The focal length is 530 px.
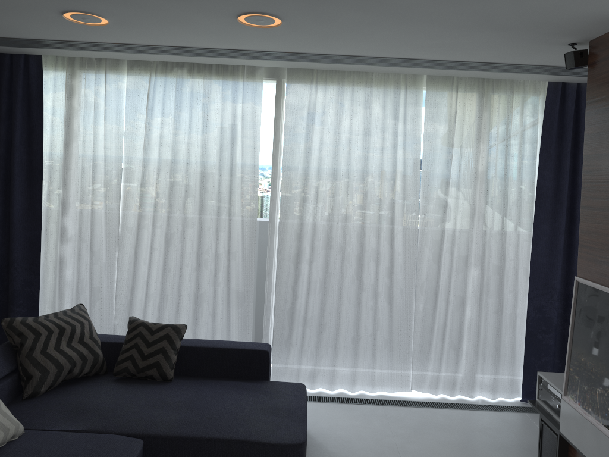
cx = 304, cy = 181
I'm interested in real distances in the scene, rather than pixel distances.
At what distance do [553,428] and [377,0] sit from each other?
2625mm

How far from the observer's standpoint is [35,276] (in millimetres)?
4190

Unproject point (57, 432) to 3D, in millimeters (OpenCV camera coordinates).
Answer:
(-1281, 1299, 2723)

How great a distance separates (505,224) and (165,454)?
2918 millimetres

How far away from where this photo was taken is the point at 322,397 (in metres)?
4.08

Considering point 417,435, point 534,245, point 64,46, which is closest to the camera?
point 417,435

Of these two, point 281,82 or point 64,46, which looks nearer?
point 64,46

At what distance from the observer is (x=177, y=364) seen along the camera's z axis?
11.8 ft

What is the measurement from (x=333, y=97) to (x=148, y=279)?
6.84 ft

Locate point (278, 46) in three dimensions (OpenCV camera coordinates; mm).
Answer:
(-175, -897, 3480)

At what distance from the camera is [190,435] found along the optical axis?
9.06 feet

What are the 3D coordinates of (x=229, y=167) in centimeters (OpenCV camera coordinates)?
(-60, -11, 422)

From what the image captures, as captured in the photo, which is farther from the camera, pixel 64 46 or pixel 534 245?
pixel 534 245

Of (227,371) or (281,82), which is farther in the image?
(281,82)

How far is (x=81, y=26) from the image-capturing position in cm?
325

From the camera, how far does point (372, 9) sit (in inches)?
105

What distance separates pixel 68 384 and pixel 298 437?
1.53m

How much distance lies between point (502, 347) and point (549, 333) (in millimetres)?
371

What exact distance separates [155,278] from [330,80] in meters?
2.15

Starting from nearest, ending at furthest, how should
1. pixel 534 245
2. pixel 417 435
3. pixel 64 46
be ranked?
pixel 417 435 → pixel 64 46 → pixel 534 245

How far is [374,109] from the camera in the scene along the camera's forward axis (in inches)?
167

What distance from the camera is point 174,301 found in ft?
14.0

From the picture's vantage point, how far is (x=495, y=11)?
8.48 ft
